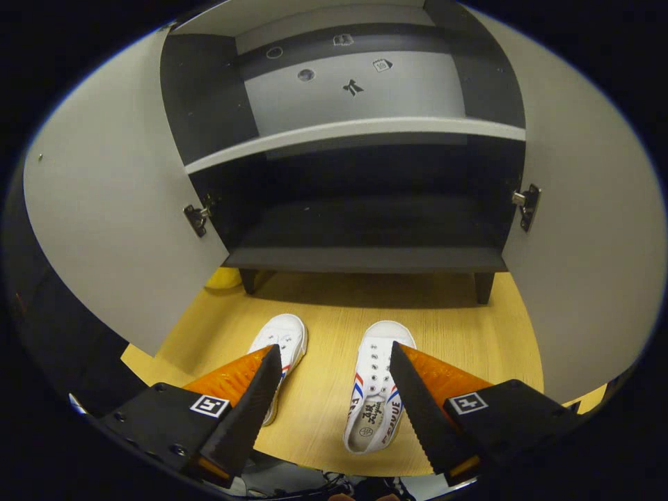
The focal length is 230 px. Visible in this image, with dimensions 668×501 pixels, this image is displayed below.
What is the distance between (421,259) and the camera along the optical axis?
0.290 m

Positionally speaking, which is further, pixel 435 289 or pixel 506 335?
pixel 435 289

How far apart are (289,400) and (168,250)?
11.95 inches

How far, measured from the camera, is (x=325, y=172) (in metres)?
0.497

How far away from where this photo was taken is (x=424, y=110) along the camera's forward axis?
355 mm

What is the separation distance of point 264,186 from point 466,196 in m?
0.466

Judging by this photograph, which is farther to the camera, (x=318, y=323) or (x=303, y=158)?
(x=303, y=158)

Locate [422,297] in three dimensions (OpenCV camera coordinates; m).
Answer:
(0.161, 0.096, 0.372)

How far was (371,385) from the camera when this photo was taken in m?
0.220

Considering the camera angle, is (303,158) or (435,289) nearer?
(435,289)

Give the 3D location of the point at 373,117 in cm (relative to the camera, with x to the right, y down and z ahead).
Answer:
(8.4, -32.4, 39.4)

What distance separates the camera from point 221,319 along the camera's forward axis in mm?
407

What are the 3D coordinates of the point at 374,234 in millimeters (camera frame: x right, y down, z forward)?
(67, -29, 358)

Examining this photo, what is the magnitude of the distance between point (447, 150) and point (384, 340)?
0.444m

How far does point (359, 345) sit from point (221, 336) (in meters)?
0.267

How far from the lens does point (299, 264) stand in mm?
334

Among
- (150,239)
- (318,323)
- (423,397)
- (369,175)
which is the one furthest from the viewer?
(369,175)

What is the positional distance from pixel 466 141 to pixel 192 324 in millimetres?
754

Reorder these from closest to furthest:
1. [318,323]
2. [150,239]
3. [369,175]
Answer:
[150,239], [318,323], [369,175]

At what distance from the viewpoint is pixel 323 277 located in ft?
1.516

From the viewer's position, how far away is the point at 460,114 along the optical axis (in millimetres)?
335

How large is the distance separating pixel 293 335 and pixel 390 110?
0.523 metres

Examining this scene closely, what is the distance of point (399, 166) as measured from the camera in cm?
45.0
